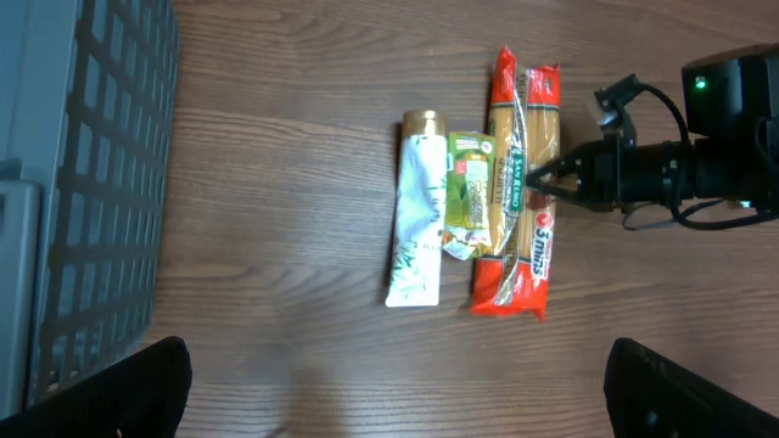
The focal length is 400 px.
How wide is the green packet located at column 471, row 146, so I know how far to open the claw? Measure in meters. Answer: 0.044 m
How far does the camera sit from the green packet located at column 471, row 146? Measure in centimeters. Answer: 43.2 cm
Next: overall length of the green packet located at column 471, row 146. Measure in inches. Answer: 5.4 in
